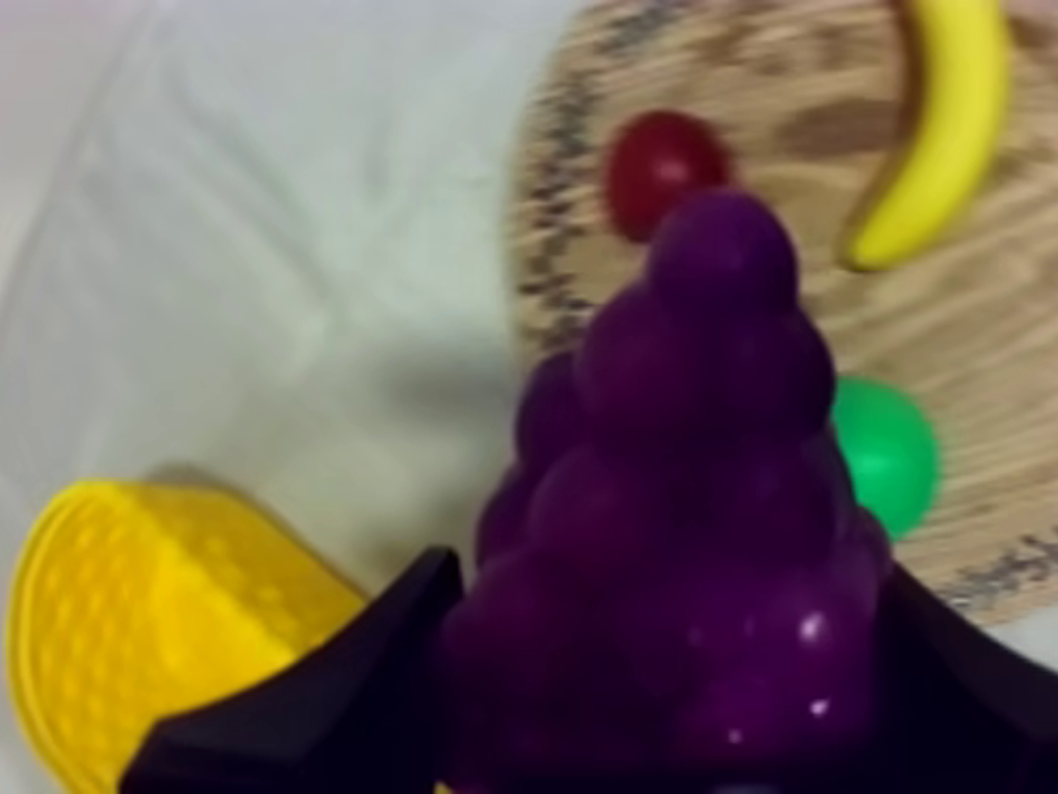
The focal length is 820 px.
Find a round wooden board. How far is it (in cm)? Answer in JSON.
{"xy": [1052, 326], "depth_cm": 30.8}
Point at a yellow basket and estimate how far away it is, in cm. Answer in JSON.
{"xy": [172, 596], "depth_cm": 40.9}
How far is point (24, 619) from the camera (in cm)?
31.3
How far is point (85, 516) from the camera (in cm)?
31.7
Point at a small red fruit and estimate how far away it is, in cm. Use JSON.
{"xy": [668, 161], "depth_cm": 28.6}
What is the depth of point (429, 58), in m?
0.344
